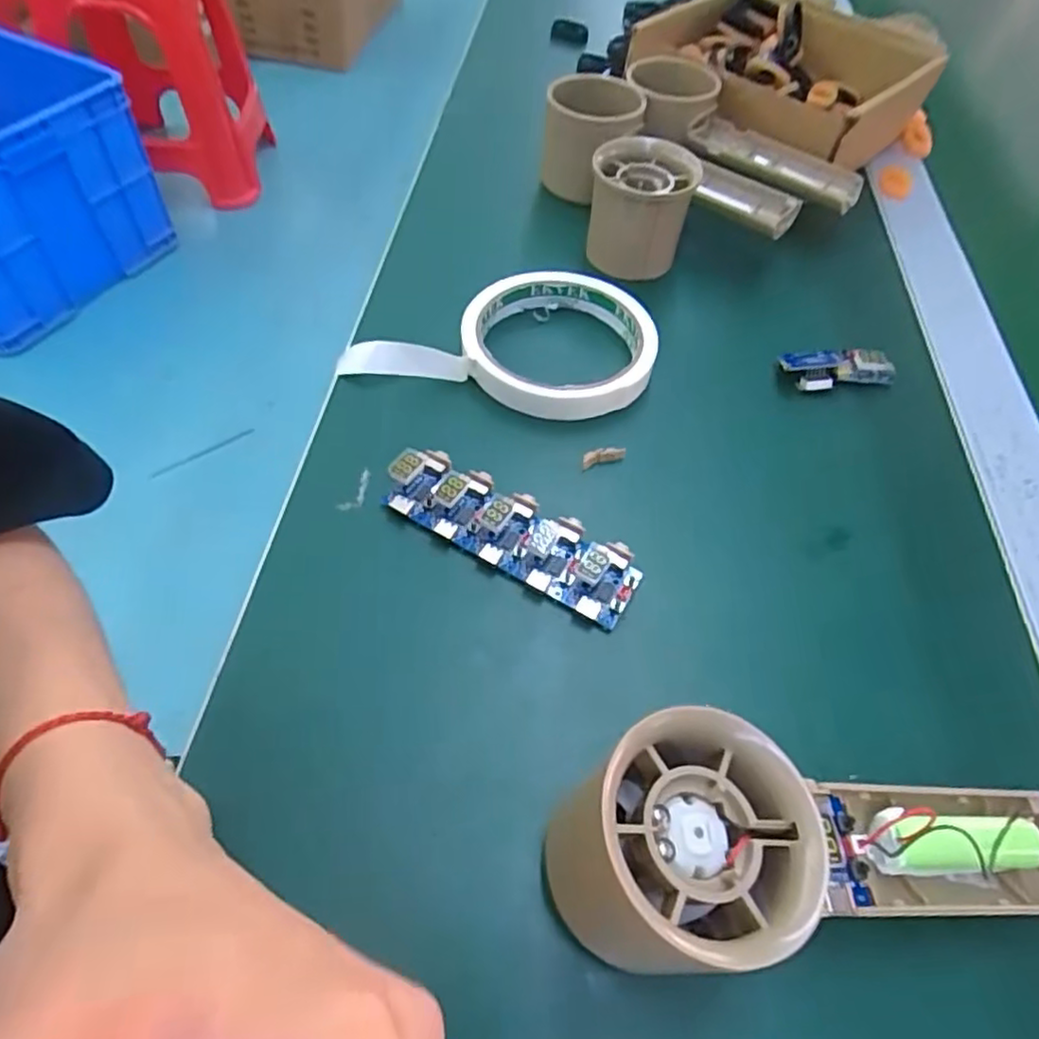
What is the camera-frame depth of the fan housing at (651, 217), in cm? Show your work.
Edge pixels: (640, 135), (640, 281)
Real size across the view ≈ 8.2 cm
Size in the image = 281 − 135 = 146 px
Focal length ≈ 670 px
Depth = focal length × real size ÷ size in the image = 670 × 8.2 ÷ 146 = 37.6 cm
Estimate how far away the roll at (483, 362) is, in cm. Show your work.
Edge pixels: (358, 343), (634, 402)
Real size across the view ≈ 14.0 cm
Size in the image = √((634 − 358)² + (402 − 343)²) = 282 px
Depth = focal length × real size ÷ size in the image = 670 × 14.0 ÷ 282 = 33.3 cm
